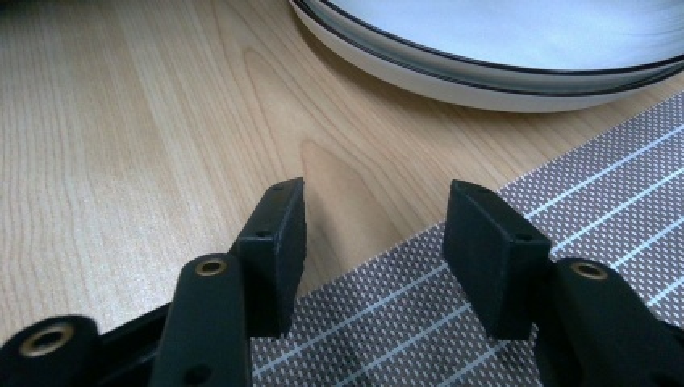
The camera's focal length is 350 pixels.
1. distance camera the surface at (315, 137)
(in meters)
0.131
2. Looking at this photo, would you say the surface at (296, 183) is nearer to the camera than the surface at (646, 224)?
yes
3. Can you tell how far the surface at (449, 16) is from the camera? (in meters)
0.156
